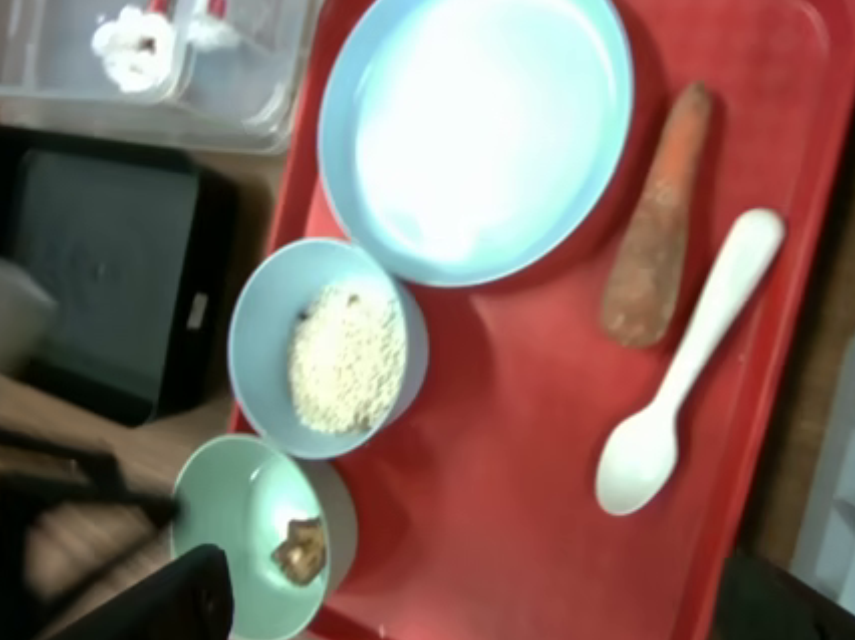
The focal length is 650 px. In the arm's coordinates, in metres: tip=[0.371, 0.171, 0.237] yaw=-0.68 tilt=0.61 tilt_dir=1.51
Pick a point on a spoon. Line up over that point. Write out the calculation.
Spoon: pixel (681, 390)
Spot straight below the gripper: (662, 439)
Gap right in the picture ≈ 0.010 m
Gap up in the picture ≈ 0.023 m
Picture right, in the arm's axes = (cos(yaw), sin(yaw)) = (cos(-0.68), sin(-0.68)) = (0.778, -0.629)
Picture up, in the arm's axes = (-sin(yaw), cos(yaw)) = (0.629, 0.778)
Move = gap right × picture right + gap up × picture up = 0.010 × (0.778, -0.629) + 0.023 × (0.629, 0.778) = (0.022, 0.012) m
New position = tip + move = (0.371, 0.171) + (0.022, 0.012) = (0.393, 0.183) m
Length of the move = √(0.022² + 0.012²) = 0.025 m
Already lined up (within 0.02 m)? 0.025 ≥ 0.02, so no
